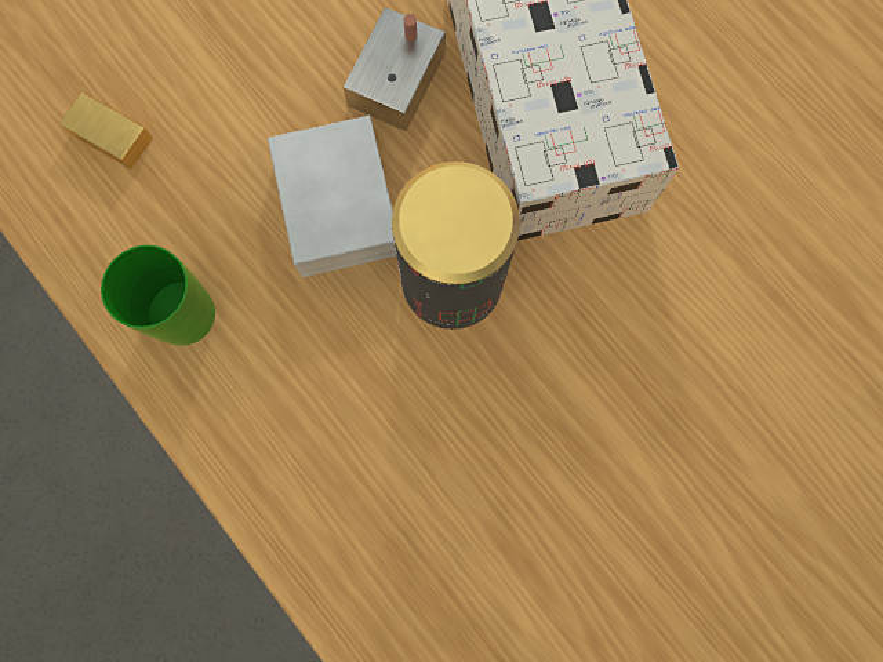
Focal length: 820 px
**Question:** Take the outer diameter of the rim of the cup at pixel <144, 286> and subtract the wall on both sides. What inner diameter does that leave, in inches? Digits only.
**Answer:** 1.8

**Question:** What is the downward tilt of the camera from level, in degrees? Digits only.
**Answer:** 78

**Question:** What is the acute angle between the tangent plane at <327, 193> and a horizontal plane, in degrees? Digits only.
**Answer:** 0

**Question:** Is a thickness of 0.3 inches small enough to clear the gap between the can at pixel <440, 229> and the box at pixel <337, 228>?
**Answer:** Nope.

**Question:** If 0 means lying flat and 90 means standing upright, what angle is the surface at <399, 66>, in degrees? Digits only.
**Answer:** 1

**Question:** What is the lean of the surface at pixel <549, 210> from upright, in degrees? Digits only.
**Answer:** 0

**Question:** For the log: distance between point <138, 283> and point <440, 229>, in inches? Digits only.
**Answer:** 8.1

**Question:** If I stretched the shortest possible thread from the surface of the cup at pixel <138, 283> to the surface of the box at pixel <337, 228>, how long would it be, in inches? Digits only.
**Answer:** 2.3

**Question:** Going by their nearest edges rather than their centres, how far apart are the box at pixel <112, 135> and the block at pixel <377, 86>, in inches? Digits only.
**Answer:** 5.2

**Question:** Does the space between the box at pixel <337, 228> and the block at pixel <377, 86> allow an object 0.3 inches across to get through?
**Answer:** Yep.

